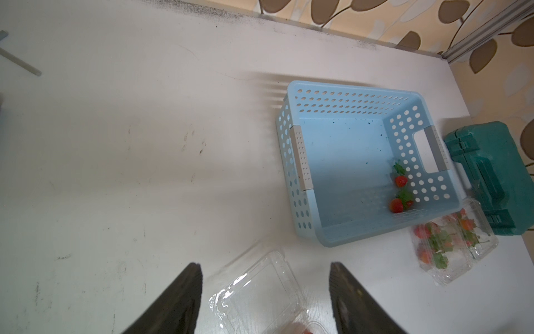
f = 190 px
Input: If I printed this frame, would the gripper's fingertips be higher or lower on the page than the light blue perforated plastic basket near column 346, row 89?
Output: In the frame, the gripper's fingertips appear lower than the light blue perforated plastic basket near column 346, row 89.
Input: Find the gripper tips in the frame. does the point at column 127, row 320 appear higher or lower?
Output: In the frame, the point at column 127, row 320 appears lower than the gripper tips.
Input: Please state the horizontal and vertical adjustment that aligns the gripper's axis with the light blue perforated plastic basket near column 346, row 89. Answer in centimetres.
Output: To center the light blue perforated plastic basket near column 346, row 89 on the tool axis, the gripper moves 13.1 centimetres to the right and 5.6 centimetres up.
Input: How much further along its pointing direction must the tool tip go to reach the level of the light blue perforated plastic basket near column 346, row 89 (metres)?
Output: For the fingertips to be even with the light blue perforated plastic basket near column 346, row 89, the arm must advance 0.261 metres.
